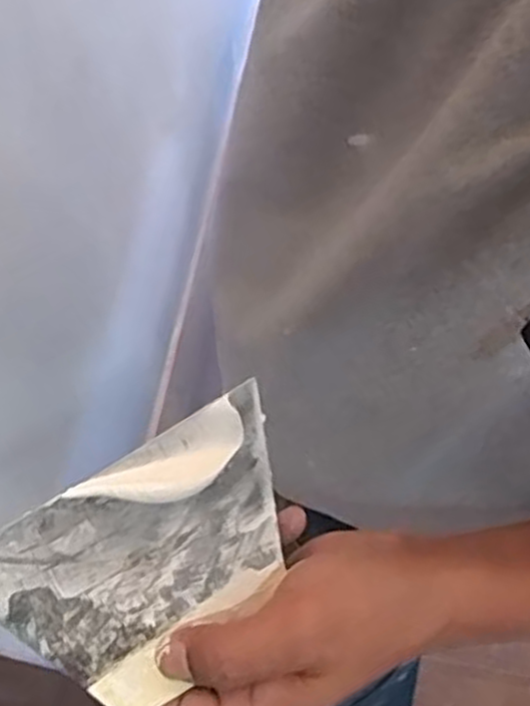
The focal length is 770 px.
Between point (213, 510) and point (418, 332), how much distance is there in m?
0.123

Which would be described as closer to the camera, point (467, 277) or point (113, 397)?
point (467, 277)

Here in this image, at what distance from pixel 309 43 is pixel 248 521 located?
19.5 centimetres

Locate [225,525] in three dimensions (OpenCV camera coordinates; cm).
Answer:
(-1.7, 7.3, 32.4)

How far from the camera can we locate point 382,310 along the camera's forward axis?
0.365 metres

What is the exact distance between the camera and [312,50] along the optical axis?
0.303 metres

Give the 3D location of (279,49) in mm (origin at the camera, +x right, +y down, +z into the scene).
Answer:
(6, -127, 323)

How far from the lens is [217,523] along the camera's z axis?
12.70 inches

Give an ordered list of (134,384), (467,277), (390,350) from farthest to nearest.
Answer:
(134,384)
(390,350)
(467,277)

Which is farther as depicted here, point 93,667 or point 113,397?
point 113,397

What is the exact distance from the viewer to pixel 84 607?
1.007 feet

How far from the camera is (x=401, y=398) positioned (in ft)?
1.265

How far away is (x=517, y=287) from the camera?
0.978 ft

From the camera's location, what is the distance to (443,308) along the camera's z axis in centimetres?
33.4

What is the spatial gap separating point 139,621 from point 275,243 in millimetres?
208

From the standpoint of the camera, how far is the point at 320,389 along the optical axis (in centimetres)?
43.0

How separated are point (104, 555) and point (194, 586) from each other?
4.0 centimetres

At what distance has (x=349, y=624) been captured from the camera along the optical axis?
29.2 cm

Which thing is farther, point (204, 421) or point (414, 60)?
point (204, 421)

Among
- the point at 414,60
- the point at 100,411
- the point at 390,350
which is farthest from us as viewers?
the point at 100,411

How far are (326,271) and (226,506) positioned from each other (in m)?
0.117

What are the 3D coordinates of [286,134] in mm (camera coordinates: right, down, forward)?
(10, -99, 351)

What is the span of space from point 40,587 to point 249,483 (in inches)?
3.68
